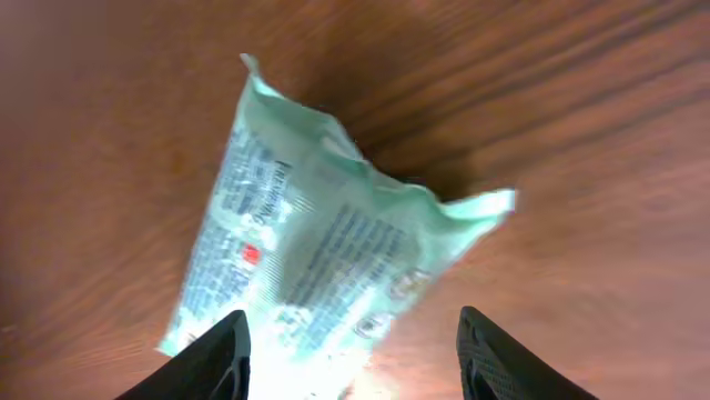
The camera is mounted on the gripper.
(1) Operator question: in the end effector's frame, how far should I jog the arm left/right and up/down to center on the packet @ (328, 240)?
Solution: 6 mm to the left, then 21 mm up
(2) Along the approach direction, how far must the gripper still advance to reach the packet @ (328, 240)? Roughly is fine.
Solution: 1 centimeter
